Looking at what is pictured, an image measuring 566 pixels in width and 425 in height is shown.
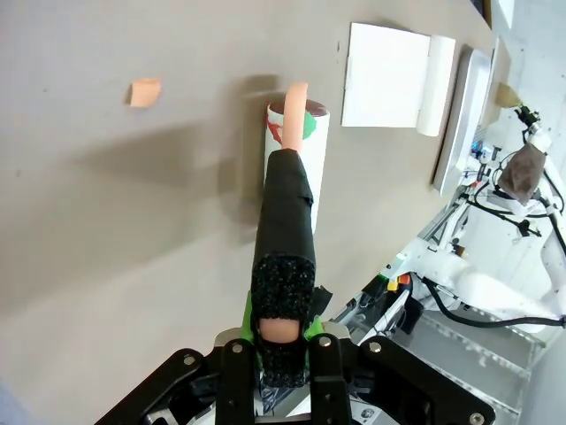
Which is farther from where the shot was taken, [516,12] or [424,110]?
[516,12]

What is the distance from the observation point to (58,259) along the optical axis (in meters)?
0.145

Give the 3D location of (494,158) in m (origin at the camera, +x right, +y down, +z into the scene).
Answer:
(1.673, -0.576, 2.185)

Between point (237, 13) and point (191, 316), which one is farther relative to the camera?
point (191, 316)

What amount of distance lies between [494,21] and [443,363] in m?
4.016

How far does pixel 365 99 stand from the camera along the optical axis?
0.937 ft

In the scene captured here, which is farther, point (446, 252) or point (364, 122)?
point (446, 252)

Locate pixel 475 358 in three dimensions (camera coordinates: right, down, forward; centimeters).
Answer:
(223.0, 154.9, 316.1)

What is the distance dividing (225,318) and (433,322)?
399.3cm

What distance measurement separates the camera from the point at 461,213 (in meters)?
2.208

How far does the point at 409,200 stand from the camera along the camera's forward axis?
23.77 inches

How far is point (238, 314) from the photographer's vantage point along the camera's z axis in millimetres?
312

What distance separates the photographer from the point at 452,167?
2.681ft

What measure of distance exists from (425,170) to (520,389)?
385.7 centimetres

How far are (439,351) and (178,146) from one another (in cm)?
387.4

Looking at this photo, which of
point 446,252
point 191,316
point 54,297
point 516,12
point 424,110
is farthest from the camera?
point 516,12

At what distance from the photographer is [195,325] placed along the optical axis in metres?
0.266

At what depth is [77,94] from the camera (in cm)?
11.9

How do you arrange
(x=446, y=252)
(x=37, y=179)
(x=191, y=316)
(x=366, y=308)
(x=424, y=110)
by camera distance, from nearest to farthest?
(x=37, y=179), (x=191, y=316), (x=424, y=110), (x=446, y=252), (x=366, y=308)

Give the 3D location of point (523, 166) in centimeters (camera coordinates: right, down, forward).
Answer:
(64.0, -16.9, 69.5)

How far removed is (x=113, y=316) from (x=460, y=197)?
2.409 metres

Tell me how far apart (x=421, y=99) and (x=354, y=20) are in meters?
0.107

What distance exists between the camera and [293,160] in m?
0.163
